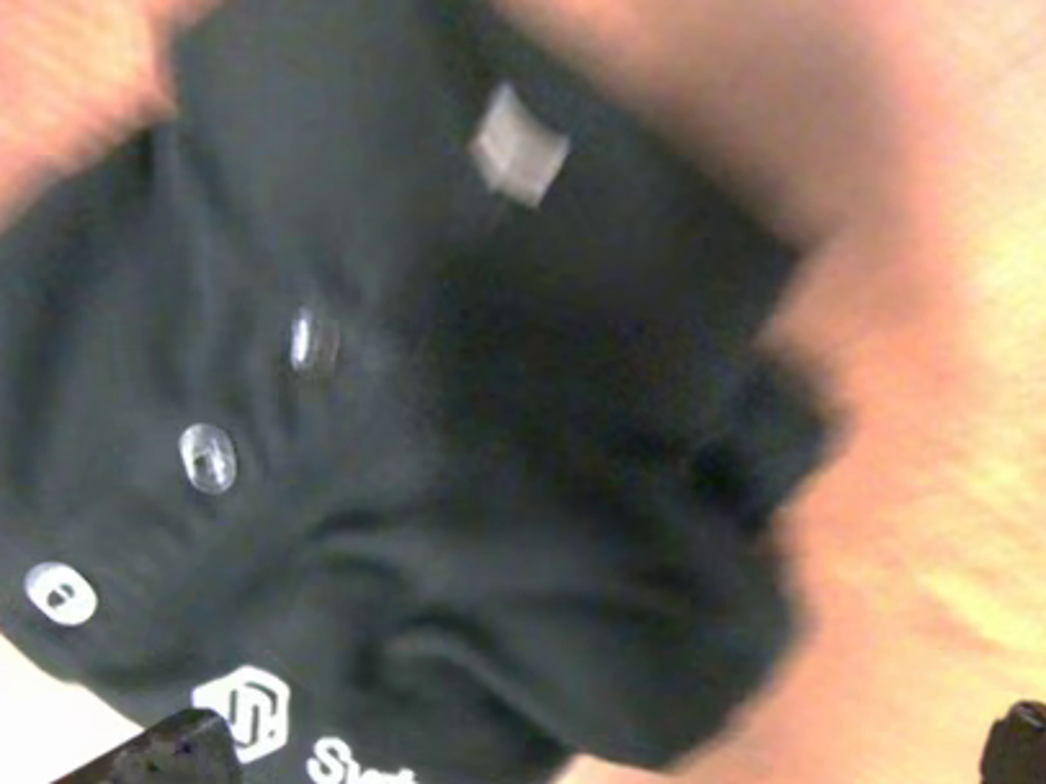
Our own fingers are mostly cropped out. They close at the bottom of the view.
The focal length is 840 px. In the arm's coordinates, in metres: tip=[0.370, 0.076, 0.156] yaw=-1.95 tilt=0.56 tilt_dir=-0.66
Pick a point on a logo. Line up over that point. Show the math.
Logo: pixel (243, 697)
Spot straight below the gripper: (518, 609)
Gap right in the picture ≈ -0.079 m
Gap up in the picture ≈ -0.026 m
Picture right, in the arm's axes = (cos(yaw), sin(yaw)) = (cos(-1.95), sin(-1.95)) = (-0.370, -0.929)
Picture up, in the arm's axes = (-sin(yaw), cos(yaw)) = (0.929, -0.370)
Move = gap right × picture right + gap up × picture up = -0.079 × (-0.370, -0.929) + (-0.026) × (0.929, -0.370) = (0.005, 0.083) m
New position = tip + move = (0.370, 0.076) + (0.005, 0.083) = (0.375, 0.159) m
Length of the move = √(0.005² + 0.083²) = 0.083 m
Lined up already (within 0.02 m)? 0.083 ≥ 0.02, so no
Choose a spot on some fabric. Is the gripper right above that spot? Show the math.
Fabric: pixel (346, 429)
Spot straight below the gripper: (518, 609)
Gap right in the picture ≈ -0.052 m
Gap up in the picture ≈ 0.054 m
Picture right, in the arm's axes = (cos(yaw), sin(yaw)) = (cos(-1.95), sin(-1.95)) = (-0.370, -0.929)
Picture up, in the arm's axes = (-sin(yaw), cos(yaw)) = (0.929, -0.370)
Move = gap right × picture right + gap up × picture up = -0.052 × (-0.370, -0.929) + 0.054 × (0.929, -0.370) = (0.069, 0.028) m
New position = tip + move = (0.370, 0.076) + (0.069, 0.028) = (0.439, 0.104) m
Length of the move = √(0.069² + 0.028²) = 0.074 m
Lined up (within 0.02 m)? 0.074 ≥ 0.02, so no
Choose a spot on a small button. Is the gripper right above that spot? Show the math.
Small button: pixel (60, 594)
Spot straight below the gripper: (518, 609)
Gap right in the picture ≈ -0.131 m
Gap up in the picture ≈ 0.004 m
Picture right, in the arm's axes = (cos(yaw), sin(yaw)) = (cos(-1.95), sin(-1.95)) = (-0.370, -0.929)
Picture up, in the arm's axes = (-sin(yaw), cos(yaw)) = (0.929, -0.370)
Move = gap right × picture right + gap up × picture up = -0.131 × (-0.370, -0.929) + 0.004 × (0.929, -0.370) = (0.052, 0.120) m
New position = tip + move = (0.370, 0.076) + (0.052, 0.120) = (0.422, 0.196) m
Length of the move = √(0.052² + 0.120²) = 0.131 m
Lined up (within 0.02 m)? 0.131 ≥ 0.02, so no
